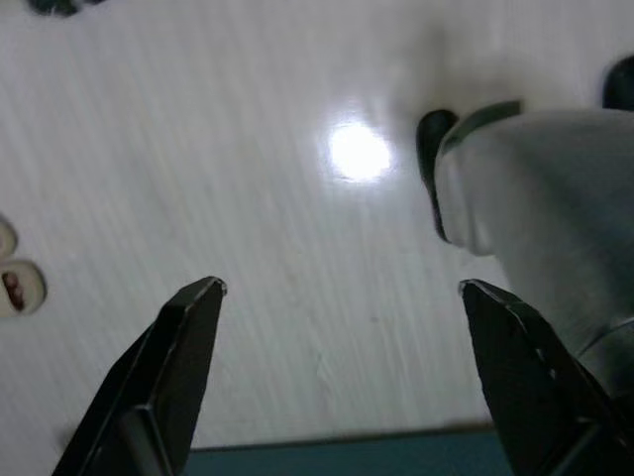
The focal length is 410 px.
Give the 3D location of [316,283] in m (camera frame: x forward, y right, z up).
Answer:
(0.656, -0.006, -0.075)

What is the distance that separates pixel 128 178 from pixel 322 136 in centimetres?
30.9

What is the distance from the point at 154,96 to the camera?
0.577 meters

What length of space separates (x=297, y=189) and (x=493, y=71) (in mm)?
309

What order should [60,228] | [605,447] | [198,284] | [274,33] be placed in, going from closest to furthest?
[605,447]
[198,284]
[274,33]
[60,228]

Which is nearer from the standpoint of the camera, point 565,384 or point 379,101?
point 565,384

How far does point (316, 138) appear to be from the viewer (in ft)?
1.895

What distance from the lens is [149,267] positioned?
0.671 meters

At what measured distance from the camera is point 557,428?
0.220 feet

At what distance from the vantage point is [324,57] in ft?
1.770

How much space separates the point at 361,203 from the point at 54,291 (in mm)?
553

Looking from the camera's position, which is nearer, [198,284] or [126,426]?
[126,426]

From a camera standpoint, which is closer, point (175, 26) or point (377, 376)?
point (175, 26)

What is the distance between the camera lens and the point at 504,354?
0.085 m

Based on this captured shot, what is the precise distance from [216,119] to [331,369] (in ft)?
1.481

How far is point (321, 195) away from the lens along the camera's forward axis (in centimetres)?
60.7

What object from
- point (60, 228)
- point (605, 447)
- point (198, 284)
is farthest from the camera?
point (60, 228)

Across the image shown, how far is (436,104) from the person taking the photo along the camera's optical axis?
543mm

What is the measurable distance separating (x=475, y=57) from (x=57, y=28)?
1.865 feet

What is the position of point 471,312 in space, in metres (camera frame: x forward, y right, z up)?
(0.106, 0.040, -0.020)

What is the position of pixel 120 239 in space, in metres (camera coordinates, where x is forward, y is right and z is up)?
(0.661, -0.328, -0.004)

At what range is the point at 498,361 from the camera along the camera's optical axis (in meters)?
0.089

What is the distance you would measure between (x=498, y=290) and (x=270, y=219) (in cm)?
54.3
